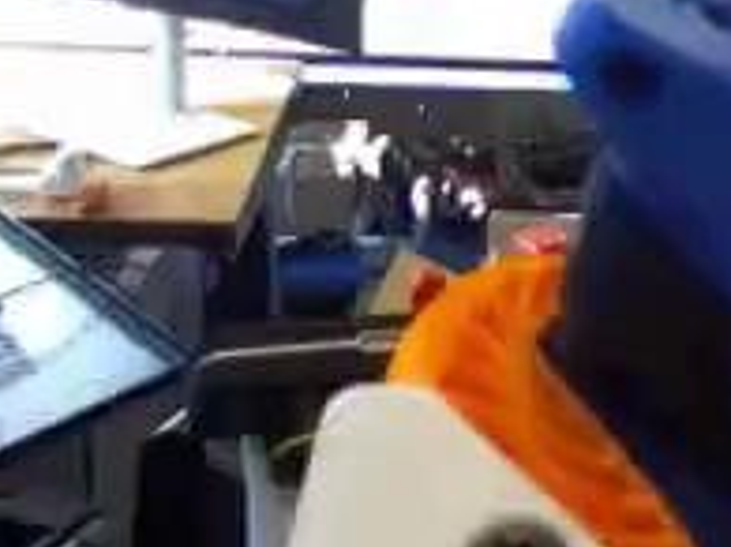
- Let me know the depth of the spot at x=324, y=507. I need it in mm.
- 94 mm.
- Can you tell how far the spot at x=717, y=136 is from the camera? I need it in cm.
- 11.4 cm.
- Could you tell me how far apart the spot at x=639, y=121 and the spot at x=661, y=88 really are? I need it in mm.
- 4 mm.
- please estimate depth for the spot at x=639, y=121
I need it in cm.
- 11.8 cm.
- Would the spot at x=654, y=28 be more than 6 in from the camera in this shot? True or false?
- False.
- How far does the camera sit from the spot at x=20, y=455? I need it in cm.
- 82.0 cm.
